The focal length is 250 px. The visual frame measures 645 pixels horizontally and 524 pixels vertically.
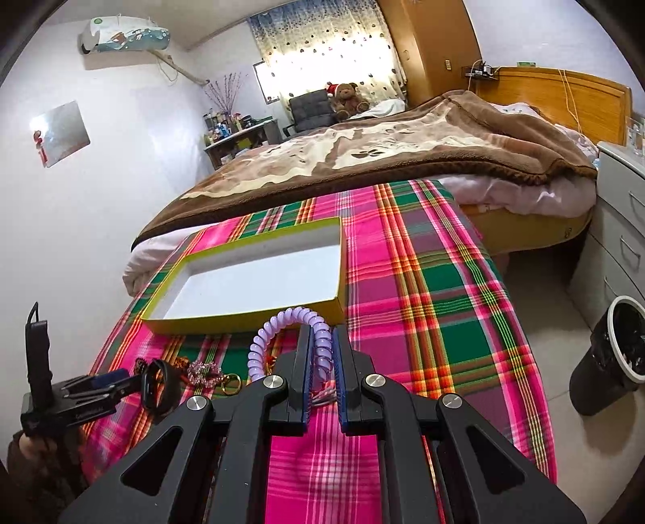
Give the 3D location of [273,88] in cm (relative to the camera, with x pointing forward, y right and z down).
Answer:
(214.5, -51.9, -198.9)

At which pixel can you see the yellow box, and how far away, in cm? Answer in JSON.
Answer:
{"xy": [242, 319], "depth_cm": 23.1}

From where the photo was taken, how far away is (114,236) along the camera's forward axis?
1.182m

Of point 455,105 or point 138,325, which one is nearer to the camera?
point 138,325

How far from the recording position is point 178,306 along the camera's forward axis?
12.89 inches

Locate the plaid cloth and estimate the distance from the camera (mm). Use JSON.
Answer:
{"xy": [423, 302], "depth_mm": 213}

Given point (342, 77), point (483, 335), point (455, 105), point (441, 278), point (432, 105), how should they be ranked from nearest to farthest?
point (483, 335) < point (441, 278) < point (455, 105) < point (432, 105) < point (342, 77)

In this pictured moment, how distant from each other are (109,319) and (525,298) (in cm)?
202.4

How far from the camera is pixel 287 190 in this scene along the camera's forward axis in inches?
24.07

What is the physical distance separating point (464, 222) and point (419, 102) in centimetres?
219.0

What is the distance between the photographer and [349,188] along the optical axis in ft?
1.865

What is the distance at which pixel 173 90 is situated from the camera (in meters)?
1.652

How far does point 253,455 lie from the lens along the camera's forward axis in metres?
0.044

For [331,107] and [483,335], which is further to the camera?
[331,107]

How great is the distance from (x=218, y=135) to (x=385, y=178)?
2443mm

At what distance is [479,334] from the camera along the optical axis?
0.557ft

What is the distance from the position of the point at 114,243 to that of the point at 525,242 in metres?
2.017

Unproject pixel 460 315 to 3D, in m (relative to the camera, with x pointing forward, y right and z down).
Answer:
(0.190, 0.122, 0.039)

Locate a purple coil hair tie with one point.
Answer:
[282,323]

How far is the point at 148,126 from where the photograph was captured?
1.422 m
